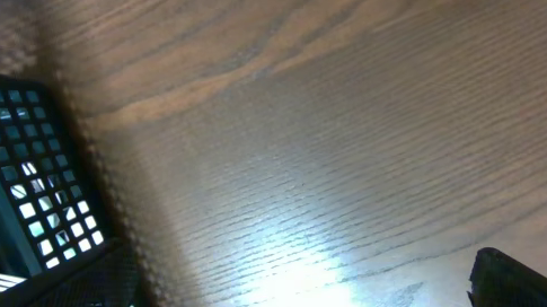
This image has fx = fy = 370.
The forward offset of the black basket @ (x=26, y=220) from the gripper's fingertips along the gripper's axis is 10 centimeters.
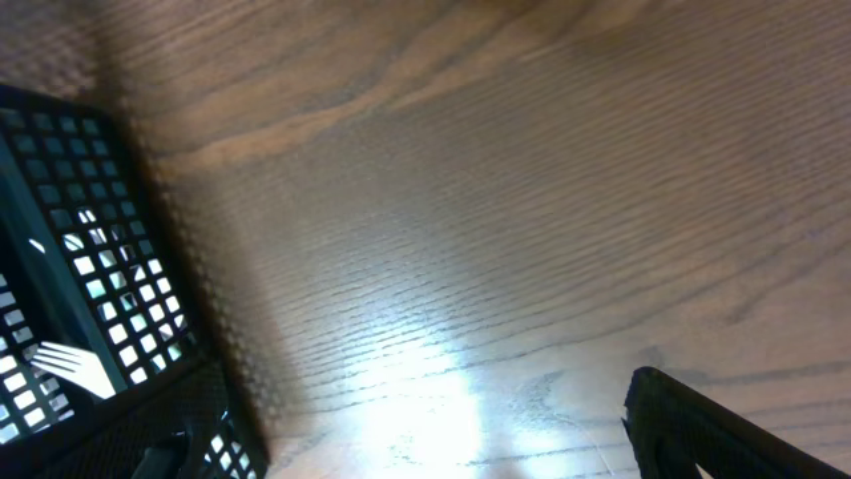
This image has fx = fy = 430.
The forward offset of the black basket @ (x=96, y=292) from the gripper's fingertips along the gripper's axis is 10 centimeters.
